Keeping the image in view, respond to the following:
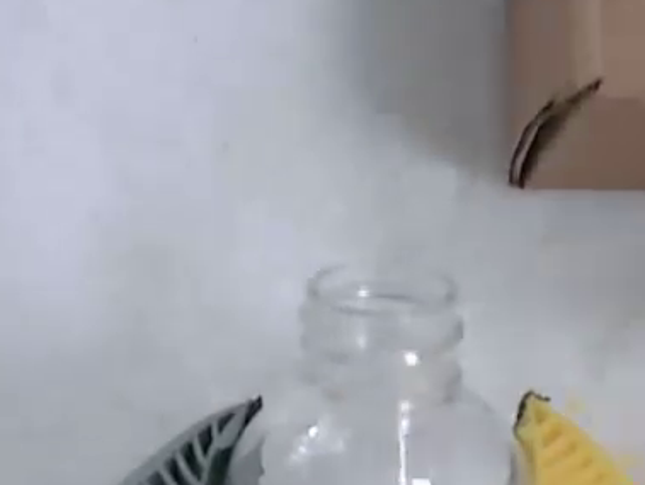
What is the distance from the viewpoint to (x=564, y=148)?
13.7 cm

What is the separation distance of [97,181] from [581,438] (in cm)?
11.3

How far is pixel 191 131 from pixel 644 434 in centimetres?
11.5

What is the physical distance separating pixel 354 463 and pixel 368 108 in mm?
91

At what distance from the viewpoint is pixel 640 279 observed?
15.9cm

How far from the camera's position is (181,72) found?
174 mm

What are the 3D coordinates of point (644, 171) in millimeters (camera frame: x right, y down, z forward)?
(62, -14, 149)

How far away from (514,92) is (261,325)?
0.237 feet

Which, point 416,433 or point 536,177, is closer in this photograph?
point 416,433

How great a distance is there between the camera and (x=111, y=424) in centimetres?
15.8

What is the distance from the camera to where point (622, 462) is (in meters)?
0.151

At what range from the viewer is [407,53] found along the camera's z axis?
0.172 metres

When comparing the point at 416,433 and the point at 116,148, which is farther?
the point at 116,148

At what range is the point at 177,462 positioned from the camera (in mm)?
106

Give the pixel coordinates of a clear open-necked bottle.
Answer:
[382, 441]

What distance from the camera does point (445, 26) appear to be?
0.173 m

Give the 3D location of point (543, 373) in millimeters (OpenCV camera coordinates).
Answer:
(46, 27, 156)
